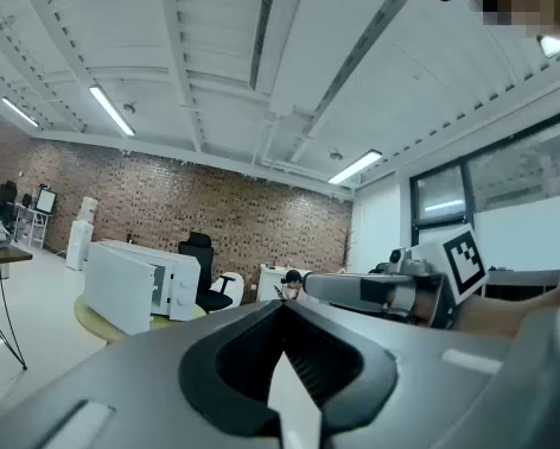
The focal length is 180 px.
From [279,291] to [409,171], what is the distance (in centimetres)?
291.6

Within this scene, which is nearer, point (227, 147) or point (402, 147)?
point (402, 147)

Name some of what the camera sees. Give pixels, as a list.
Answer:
- ceiling [209,33]

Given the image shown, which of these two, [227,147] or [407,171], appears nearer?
[407,171]

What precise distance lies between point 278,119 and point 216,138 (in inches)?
63.53

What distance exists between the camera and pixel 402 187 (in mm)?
2627

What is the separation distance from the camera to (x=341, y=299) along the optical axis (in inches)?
6.55

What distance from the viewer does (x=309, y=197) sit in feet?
11.88

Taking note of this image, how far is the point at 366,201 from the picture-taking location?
3.40m

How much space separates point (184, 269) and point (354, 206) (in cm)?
373.8

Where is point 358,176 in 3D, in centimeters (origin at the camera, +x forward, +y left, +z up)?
(346.1, -164.9, 100.7)

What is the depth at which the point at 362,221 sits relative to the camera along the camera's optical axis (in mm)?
3403

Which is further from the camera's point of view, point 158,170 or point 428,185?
point 158,170

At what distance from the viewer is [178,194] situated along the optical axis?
3.05 metres

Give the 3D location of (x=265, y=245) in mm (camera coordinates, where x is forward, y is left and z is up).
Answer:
(3308, 276, -386)

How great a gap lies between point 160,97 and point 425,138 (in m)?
3.98

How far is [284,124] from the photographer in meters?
2.44

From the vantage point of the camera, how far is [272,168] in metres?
3.49
